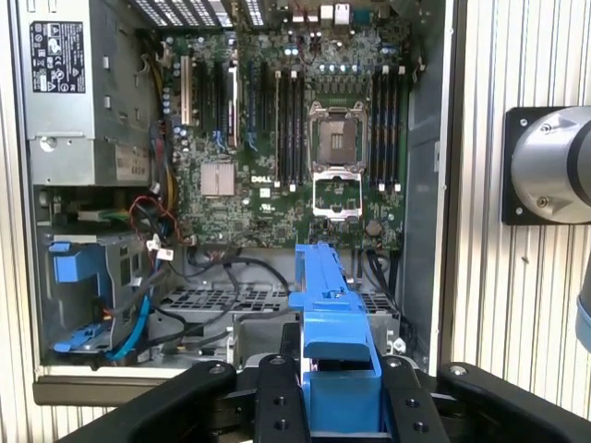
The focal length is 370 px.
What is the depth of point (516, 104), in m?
0.496
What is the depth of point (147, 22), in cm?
44.5
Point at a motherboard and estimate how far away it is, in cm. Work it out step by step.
Pixel: (286, 114)
Endpoints: (170, 122), (405, 128)
Span in pixels = sqrt((405 - 170)^2 + (128 - 122)^2) = 235 px
Real span: about 31.2 cm
Depth = focal length * real span / span in pixels = 370 * 31.2 / 235 = 49.1 cm
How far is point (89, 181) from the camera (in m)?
0.352
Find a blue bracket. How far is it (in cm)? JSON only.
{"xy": [342, 397], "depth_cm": 10.1}
